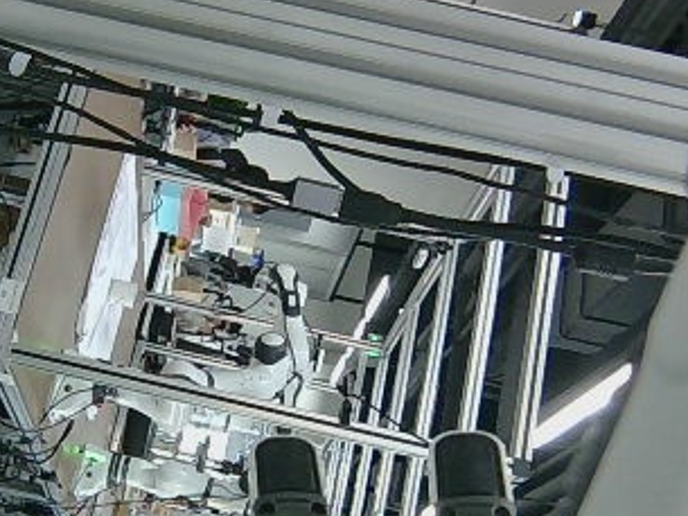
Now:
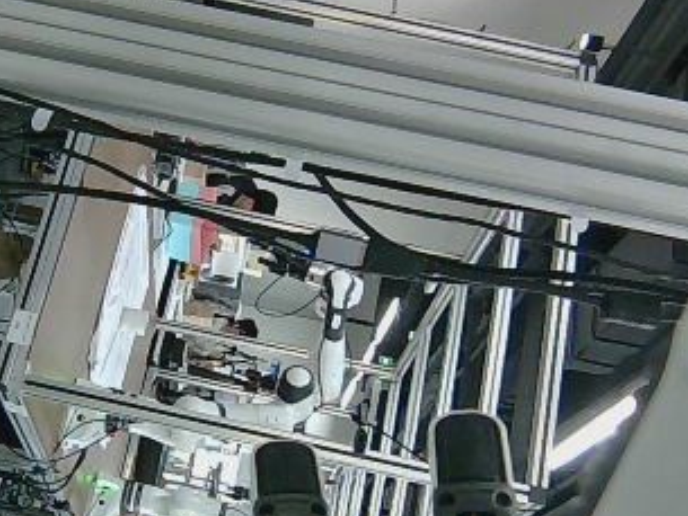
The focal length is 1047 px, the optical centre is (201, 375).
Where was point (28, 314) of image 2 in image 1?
[14, 283]
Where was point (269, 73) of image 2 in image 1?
[248, 19]
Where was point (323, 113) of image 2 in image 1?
[301, 60]
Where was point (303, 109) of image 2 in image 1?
[281, 56]
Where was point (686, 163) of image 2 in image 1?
[662, 114]
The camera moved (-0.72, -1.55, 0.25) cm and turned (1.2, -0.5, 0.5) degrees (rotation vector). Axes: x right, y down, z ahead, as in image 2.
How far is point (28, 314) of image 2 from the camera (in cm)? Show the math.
Same point in image 1: (14, 283)
Lens distortion: small
Without the rotation = (14, 283) rotated by (-1.2, 0.5, -0.5) degrees = (23, 307)
Shift in y = 307 - 314 = -7 px, too small to triangulate
Depth ≈ 223.3 cm
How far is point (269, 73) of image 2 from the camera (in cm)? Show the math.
Same point in image 1: (248, 19)
Lens distortion: small
Without the rotation = (248, 19) rotated by (-1.2, 0.5, -0.5) degrees = (254, 43)
Shift in y = 43 - 73 = -30 px
Pixels from centre = 43 - 375 = -332 px
Depth = (focal length * move down - pixels from centre * move ahead) / shift = (1047 * (-1.55) - (-332) * 0.25) / (-30) = (-1622.85 - (-83)) / (-30) = -1539.85 / (-30) = 51.3 cm
